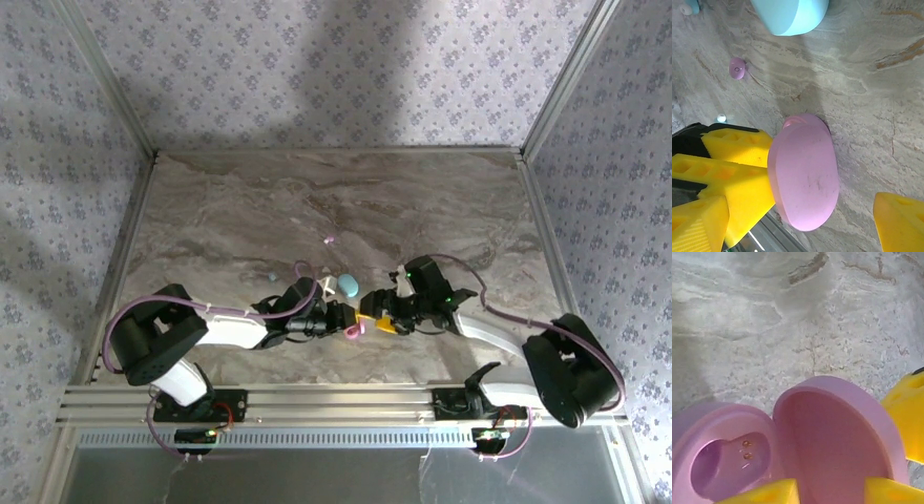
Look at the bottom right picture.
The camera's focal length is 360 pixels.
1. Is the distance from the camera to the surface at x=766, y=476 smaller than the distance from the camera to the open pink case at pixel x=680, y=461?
Nope.
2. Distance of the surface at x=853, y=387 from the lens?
9.2 centimeters.
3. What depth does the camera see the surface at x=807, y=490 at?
11.5 centimeters.
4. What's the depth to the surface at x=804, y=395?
9.8 centimeters.
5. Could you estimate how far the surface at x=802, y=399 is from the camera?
9.9 centimeters.
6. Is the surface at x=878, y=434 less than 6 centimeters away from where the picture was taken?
Nope.
